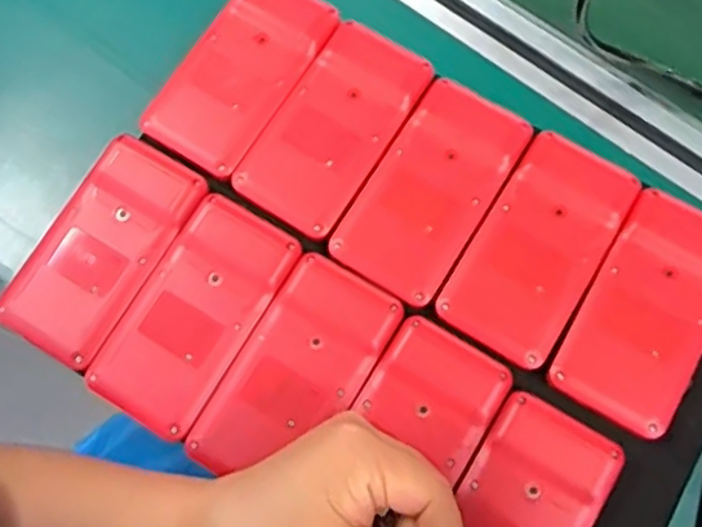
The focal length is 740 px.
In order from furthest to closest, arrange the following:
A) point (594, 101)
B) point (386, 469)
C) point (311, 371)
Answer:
1. point (594, 101)
2. point (311, 371)
3. point (386, 469)

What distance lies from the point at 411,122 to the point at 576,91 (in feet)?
0.444

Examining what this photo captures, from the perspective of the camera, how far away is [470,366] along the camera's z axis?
1.206 ft

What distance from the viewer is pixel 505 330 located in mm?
374

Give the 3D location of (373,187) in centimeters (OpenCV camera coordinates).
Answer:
(1.2, -4.1, 39.5)

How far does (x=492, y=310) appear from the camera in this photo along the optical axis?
14.83 inches

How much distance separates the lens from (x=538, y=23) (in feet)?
1.599

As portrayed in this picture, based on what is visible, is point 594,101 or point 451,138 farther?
point 594,101

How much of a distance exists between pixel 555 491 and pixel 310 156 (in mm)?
212

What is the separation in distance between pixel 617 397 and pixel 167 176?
10.20 inches

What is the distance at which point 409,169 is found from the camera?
1.304ft

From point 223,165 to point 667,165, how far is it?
27.2 centimetres

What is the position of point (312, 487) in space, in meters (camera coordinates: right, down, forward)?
(-0.015, 0.086, 0.282)

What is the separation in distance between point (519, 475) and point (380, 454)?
0.105m

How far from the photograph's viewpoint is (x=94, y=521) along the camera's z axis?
0.314 metres

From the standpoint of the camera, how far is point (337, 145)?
15.86 inches

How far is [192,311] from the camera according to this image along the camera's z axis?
0.382 m

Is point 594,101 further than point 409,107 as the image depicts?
Yes

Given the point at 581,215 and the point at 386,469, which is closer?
the point at 386,469

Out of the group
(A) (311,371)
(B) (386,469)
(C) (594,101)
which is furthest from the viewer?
(C) (594,101)

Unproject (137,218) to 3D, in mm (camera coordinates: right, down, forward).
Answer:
(-114, -24, 394)

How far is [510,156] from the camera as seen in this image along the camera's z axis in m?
0.397

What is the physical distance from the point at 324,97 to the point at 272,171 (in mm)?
51
